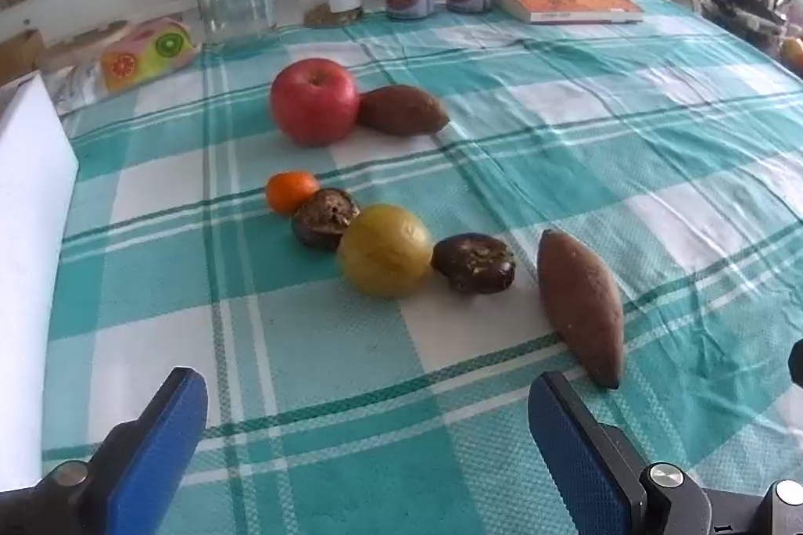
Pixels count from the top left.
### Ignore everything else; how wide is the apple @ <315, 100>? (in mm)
~65 mm.

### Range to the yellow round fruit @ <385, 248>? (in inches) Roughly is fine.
~9 in.

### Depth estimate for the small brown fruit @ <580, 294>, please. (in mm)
~214 mm.

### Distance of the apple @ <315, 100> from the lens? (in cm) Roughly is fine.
~33 cm.

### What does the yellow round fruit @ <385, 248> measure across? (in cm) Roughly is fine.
~5 cm.

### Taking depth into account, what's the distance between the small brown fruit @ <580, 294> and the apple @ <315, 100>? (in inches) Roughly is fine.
~9 in.

